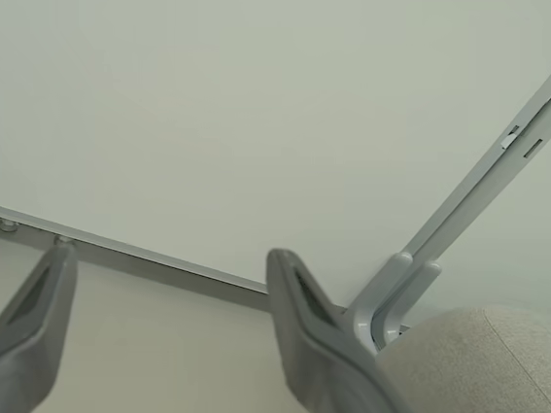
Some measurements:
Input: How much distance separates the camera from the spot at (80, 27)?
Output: around 0.572m
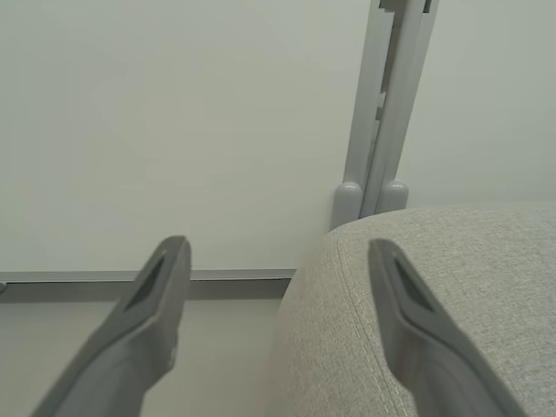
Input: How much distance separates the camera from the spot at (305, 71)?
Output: around 0.568m
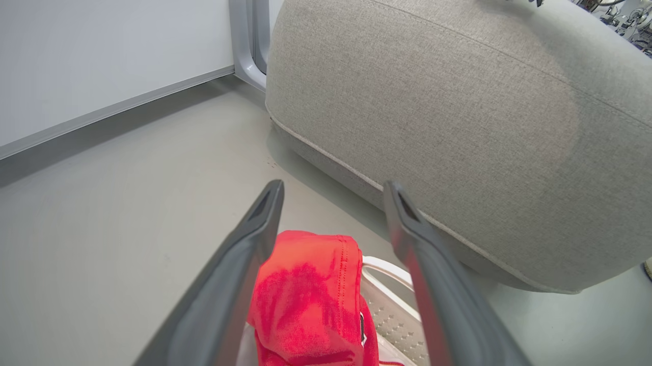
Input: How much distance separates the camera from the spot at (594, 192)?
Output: around 0.228m
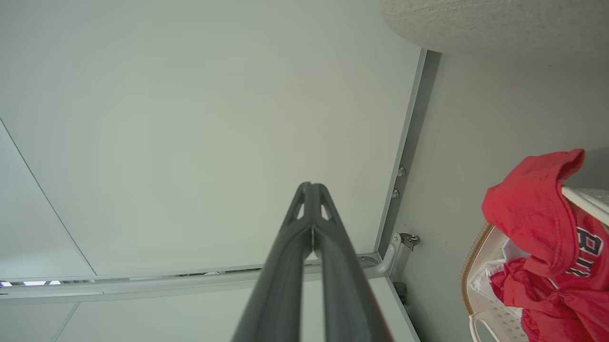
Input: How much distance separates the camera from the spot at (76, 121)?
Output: around 0.631m
